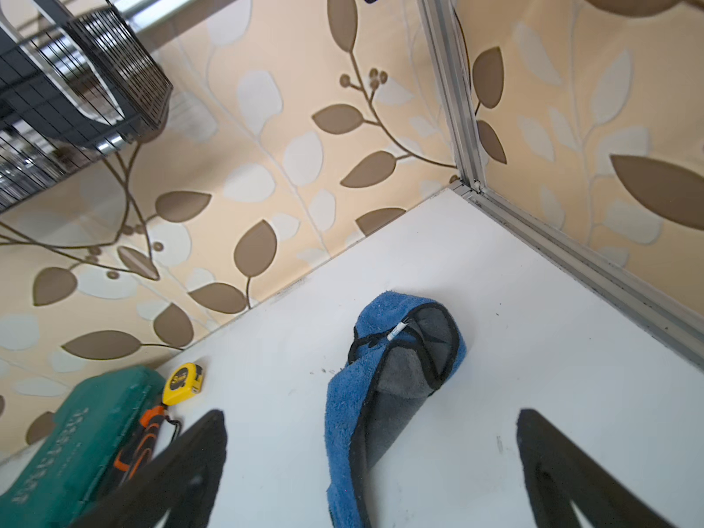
**Question:** Range to pixel x=421, y=217?
**Answer:** approx. 542 mm

**Question:** Checking: how far is pixel x=96, y=117 from pixel x=703, y=286?
**Answer:** approx. 611 mm

**Question:** Does pixel x=653, y=135 fall at a range of less than 580 mm from the camera?
**Answer:** yes

**Question:** the depth at pixel x=564, y=493?
**Answer:** approx. 74 mm

**Question:** Need depth of pixel x=80, y=491 from the camera.
**Answer:** approx. 427 mm

**Question:** Need depth of pixel x=703, y=286 from the camera.
**Answer:** approx. 271 mm

**Question:** Depth estimate for pixel x=699, y=111, please.
**Answer:** approx. 210 mm

